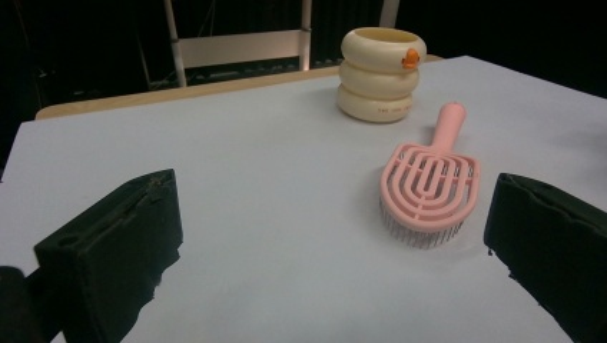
Length of the straight line joining the hairbrush seen at (428, 183) and the point at (291, 26) (centimetres)? No need to be exact. 192 cm.
How far is the point at (328, 62) from me, looking through this camera (centimetres)? No need to be exact. 200 cm.
Looking at this photo, what's the depth of the point at (291, 26) (centimetres)? No need to be exact. 193 cm.
So how far away from us is the hairbrush seen at (428, 183) in this picture (centimetres)? No need to be exact. 25 cm.
